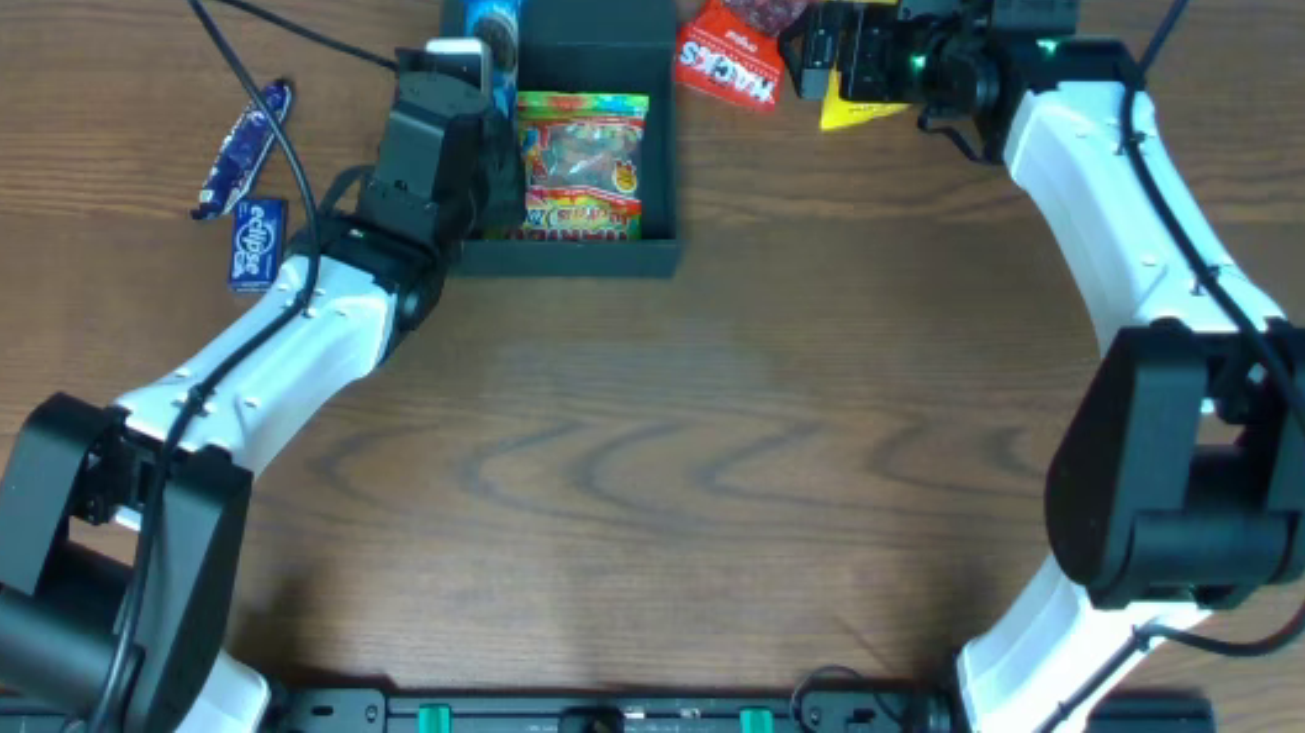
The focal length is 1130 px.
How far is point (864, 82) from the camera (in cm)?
76.8
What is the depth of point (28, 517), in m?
0.448
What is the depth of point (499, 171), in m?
0.779
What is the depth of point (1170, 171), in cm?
54.3
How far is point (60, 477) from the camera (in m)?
0.446
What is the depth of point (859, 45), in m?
0.758
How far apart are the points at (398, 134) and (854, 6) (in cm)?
33.3
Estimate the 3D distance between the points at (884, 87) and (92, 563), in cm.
57.7
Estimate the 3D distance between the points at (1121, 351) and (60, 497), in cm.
43.4
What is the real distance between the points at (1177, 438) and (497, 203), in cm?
46.1
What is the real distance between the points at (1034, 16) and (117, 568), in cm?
56.9
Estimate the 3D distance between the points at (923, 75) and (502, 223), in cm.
30.0
